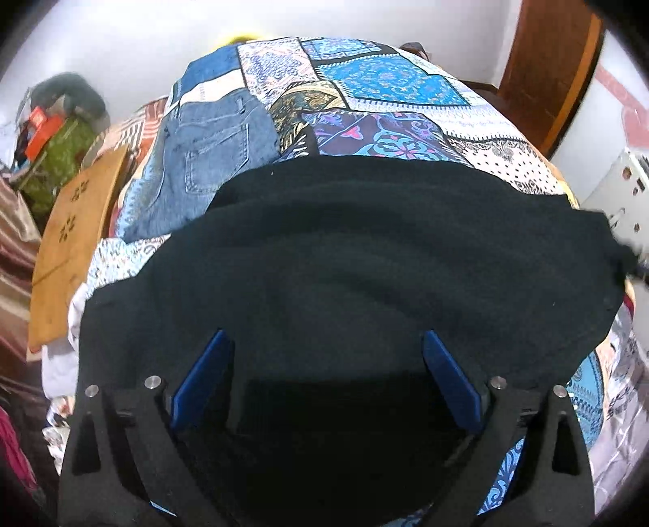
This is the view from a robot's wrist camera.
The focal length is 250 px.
Relative to the camera, the spot at pixel 142,108 sits at a depth of 590 millimetres.
Comparing how far the spot at pixel 512,223 and the spot at pixel 381,141 are from the camera, the nearer is the spot at pixel 512,223.
Of the spot at pixel 298,167 and the spot at pixel 132,211, the camera is farther from the spot at pixel 132,211.
Seen from the camera, the spot at pixel 262,362 lies at a depth of 121 millimetres.
